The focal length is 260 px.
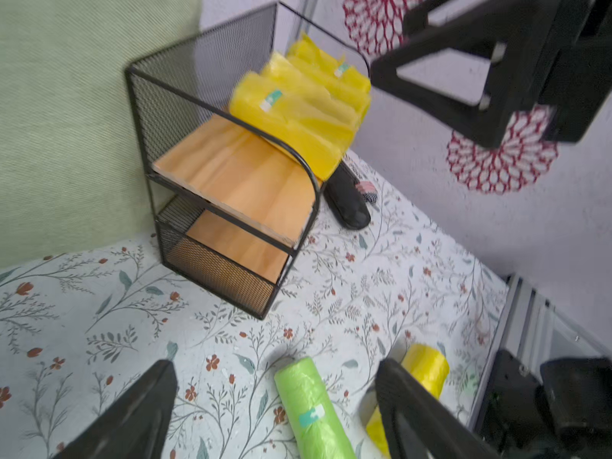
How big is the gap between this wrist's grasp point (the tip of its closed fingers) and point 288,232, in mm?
145

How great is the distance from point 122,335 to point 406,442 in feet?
1.033

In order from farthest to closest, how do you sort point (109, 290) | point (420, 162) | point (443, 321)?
point (420, 162) → point (443, 321) → point (109, 290)

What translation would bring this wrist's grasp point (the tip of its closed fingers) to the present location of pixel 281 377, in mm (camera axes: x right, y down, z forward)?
(-20, 108, 196)

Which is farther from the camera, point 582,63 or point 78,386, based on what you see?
point 78,386

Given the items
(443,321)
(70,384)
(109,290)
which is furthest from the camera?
(443,321)

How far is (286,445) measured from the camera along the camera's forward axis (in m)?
0.286

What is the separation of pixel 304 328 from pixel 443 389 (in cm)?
22.3

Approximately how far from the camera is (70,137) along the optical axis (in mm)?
199

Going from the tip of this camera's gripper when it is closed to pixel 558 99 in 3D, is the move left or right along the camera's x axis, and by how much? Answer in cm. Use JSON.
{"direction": "right", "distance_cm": 11.5}

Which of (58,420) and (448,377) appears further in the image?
(448,377)

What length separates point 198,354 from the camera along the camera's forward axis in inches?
11.74

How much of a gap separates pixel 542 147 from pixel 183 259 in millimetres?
647

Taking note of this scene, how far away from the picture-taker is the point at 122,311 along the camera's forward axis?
29.0 cm

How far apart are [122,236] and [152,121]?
17.3 centimetres

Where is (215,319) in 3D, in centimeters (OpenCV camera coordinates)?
(-11.9, 11.1, 32.7)

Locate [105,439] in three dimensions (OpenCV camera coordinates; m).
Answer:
(-0.048, 0.048, 0.058)

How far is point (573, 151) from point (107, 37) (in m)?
0.689

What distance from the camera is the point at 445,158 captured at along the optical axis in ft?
2.046

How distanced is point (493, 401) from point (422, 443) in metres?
0.446

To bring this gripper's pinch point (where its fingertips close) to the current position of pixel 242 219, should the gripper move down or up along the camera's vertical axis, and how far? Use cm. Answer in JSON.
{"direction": "up", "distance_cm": 5.8}

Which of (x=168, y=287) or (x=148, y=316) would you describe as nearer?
(x=148, y=316)

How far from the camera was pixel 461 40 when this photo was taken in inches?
5.29

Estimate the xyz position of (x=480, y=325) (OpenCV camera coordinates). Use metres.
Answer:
(0.315, 0.163, 0.500)

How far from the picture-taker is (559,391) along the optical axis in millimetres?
335

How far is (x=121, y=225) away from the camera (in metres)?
0.287

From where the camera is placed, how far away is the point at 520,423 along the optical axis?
37.6 centimetres
